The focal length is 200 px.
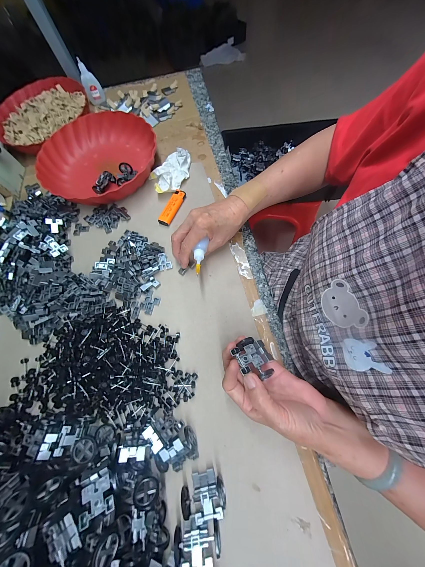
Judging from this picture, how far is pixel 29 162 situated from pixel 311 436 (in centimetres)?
79.8

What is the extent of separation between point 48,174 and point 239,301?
1.561 feet

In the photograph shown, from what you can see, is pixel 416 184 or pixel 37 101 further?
pixel 37 101

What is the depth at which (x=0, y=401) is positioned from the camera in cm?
29.3

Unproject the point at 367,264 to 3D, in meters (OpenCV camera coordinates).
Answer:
(0.148, -0.018, 0.190)

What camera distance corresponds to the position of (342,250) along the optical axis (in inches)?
8.50

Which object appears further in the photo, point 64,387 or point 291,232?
point 291,232

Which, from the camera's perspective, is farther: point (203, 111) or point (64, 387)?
point (203, 111)

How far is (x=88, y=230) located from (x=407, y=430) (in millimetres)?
532

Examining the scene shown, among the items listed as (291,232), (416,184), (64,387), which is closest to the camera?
(416,184)

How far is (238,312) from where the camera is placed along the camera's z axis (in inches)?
12.54

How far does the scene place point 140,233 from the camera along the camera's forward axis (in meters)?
0.384

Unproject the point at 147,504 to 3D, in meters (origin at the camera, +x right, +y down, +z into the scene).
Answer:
(-0.067, 0.229, 0.205)

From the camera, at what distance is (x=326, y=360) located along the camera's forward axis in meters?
0.223

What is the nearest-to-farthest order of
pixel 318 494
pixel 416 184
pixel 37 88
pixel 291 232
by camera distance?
pixel 416 184 → pixel 318 494 → pixel 37 88 → pixel 291 232

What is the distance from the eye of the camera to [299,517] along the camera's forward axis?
0.748 ft

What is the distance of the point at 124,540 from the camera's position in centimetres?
20.6

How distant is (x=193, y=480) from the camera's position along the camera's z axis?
24.4 centimetres

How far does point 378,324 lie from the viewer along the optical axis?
0.595 feet

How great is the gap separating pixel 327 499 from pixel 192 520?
0.527ft

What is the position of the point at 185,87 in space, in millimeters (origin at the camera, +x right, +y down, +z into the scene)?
(-77, -561, 567)

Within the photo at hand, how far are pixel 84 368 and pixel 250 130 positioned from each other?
0.873 meters

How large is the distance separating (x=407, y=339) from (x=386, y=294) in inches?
1.57
